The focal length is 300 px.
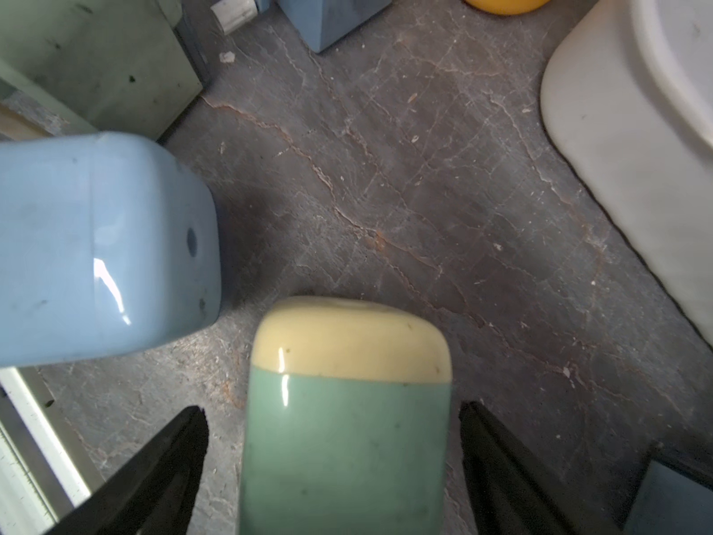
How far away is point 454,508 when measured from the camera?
0.16 m

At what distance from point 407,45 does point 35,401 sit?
0.25 metres

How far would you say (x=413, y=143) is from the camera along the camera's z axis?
163mm

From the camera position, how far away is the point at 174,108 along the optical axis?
5.20 inches

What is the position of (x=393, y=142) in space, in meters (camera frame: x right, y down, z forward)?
(0.019, -0.063, 0.162)

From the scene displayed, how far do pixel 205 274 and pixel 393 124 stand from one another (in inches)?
4.81

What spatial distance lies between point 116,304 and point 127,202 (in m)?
0.02

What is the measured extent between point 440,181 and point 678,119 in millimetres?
86

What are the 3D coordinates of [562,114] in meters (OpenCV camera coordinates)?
(0.102, -0.071, 0.157)

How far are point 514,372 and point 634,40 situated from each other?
0.456ft

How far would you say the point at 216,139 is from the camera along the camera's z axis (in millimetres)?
146

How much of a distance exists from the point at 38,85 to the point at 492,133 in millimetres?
194

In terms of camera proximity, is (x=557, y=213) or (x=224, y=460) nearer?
(x=224, y=460)

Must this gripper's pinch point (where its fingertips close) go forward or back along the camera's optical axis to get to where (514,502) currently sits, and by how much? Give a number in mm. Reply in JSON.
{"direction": "back", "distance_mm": 19}

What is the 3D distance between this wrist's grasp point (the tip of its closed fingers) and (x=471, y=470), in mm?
45

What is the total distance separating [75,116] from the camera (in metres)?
0.09

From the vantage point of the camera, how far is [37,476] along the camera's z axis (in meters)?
0.13

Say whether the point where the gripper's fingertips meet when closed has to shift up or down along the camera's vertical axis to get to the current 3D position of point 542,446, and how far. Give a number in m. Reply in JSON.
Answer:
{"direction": "down", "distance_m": 0.039}

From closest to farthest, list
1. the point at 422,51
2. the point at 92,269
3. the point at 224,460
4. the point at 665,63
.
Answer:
the point at 92,269 < the point at 665,63 < the point at 224,460 < the point at 422,51

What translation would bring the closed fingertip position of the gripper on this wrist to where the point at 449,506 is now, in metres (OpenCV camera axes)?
(0.054, 0.063, 0.061)

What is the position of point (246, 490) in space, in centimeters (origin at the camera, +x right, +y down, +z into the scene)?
(-2.6, 4.9, 7.0)

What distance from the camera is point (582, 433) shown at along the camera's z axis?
0.565ft

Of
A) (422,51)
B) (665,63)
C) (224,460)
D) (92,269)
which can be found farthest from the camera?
(422,51)

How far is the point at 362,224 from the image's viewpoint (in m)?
0.16

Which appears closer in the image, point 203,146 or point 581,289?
point 203,146

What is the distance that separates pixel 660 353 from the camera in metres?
0.18
